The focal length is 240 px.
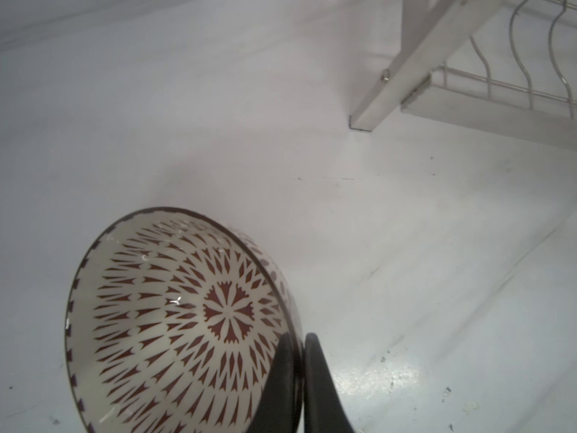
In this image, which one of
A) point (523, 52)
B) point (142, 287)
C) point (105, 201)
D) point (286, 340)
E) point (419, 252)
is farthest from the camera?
point (523, 52)

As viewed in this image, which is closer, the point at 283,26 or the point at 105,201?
the point at 105,201

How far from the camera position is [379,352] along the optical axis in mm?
186

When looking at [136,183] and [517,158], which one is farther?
[517,158]

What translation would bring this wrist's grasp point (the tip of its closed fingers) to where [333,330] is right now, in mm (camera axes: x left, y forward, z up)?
(-31, 88, -31)

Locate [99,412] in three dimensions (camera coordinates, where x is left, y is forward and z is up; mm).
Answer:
(78, 106, -76)

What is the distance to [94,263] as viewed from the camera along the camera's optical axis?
11.1cm

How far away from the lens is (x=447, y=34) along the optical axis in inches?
4.06

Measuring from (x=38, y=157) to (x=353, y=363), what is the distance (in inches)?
10.13

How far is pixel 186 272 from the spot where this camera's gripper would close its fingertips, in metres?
0.071

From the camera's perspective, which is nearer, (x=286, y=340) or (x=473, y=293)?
(x=286, y=340)

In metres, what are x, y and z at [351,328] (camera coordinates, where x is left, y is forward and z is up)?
(-0.048, 0.185, -0.079)

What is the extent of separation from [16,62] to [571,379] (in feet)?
1.612

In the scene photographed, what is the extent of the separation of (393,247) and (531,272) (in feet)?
0.442

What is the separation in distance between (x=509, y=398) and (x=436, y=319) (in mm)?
89

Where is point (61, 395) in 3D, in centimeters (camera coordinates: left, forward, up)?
(14.0, 16.0, -10.4)

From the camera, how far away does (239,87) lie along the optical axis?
188mm

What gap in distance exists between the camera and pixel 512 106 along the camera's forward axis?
5.44 inches

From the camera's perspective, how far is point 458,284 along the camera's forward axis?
0.649 feet

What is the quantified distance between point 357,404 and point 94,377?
0.546 ft

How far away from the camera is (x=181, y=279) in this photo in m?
0.132

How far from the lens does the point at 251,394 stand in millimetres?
121

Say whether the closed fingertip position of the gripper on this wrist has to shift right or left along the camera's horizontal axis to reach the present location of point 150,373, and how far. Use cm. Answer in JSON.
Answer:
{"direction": "left", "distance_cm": 6.9}

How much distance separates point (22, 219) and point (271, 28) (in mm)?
216

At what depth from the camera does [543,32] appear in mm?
226

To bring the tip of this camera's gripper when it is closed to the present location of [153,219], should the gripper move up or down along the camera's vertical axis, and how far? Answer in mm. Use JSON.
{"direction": "up", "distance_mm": 47}

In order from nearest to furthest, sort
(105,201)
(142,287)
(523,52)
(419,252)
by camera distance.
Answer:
1. (142,287)
2. (105,201)
3. (419,252)
4. (523,52)
